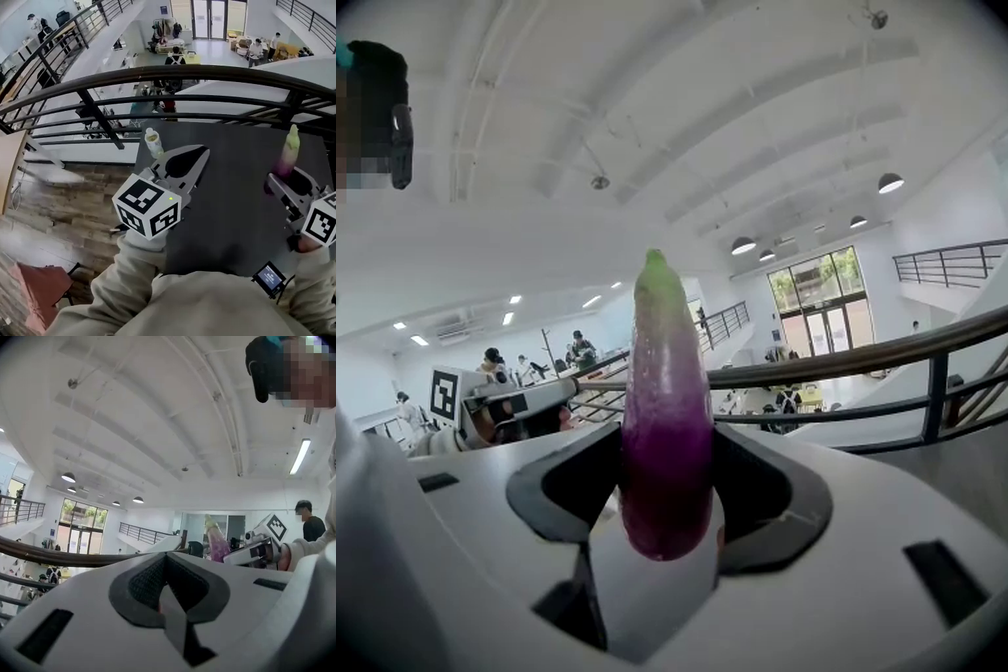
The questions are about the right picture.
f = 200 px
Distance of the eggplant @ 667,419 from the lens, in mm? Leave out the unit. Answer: 83
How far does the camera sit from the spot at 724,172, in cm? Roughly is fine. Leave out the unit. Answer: 289
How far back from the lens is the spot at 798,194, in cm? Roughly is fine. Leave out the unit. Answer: 363
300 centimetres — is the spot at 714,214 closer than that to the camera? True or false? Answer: False.
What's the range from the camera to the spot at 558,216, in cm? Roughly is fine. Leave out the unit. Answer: 218
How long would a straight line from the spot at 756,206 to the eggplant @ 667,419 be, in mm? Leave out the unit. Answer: 5189
